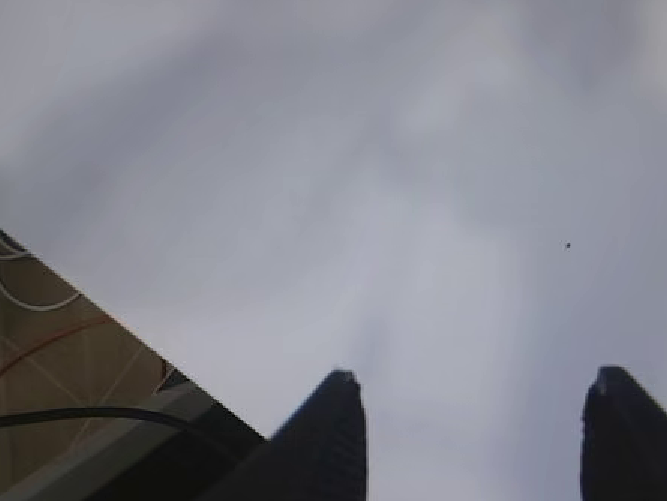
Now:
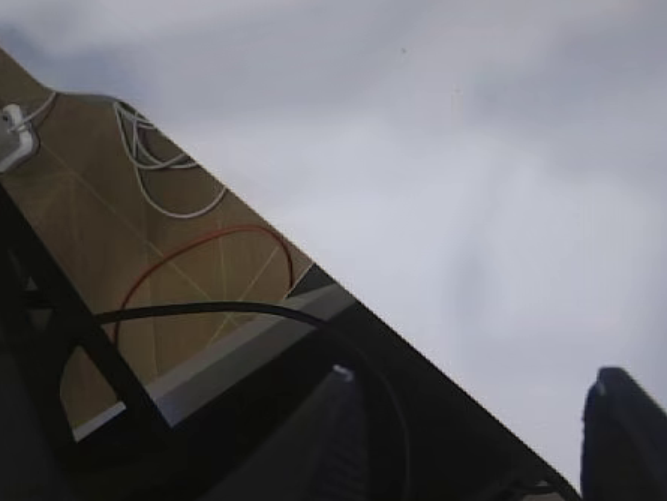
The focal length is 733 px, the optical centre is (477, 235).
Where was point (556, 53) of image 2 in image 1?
[415, 148]
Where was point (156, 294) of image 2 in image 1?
[12, 398]
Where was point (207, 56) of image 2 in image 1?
[60, 153]
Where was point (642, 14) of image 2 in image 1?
[491, 112]
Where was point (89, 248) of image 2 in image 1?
out of view
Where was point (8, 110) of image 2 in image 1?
out of view
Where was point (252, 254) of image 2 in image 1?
[121, 346]
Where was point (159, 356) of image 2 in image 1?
[15, 463]
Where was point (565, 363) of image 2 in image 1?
[434, 449]
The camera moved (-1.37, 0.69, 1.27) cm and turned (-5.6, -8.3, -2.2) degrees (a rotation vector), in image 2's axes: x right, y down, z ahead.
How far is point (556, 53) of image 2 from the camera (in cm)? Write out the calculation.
In image 1: (415, 148)
Lens distortion: small
Corrected for the turn = (415, 148) rotated by (5.6, 8.3, 2.2) degrees = (526, 74)
Disparity in x = 526 - 556 = -30 px
Pixels from centre = 526 - 477 = 49 px
Depth = (focal length * move right - pixels from centre * move ahead) / disparity = (733 * (-1.37) - 49 * 1.27) / (-30) = (-1004.21 - 62.23) / (-30) = -1066.44 / (-30) = 35.5 cm
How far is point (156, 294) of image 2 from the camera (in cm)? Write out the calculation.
In image 1: (12, 398)
Lens distortion: small
Corrected for the turn = (12, 398) rotated by (5.6, 8.3, 2.2) degrees = (151, 300)
Disparity in y = 300 - 294 = 6 px, too small to triangulate
Estimated depth ~ 134.1 cm
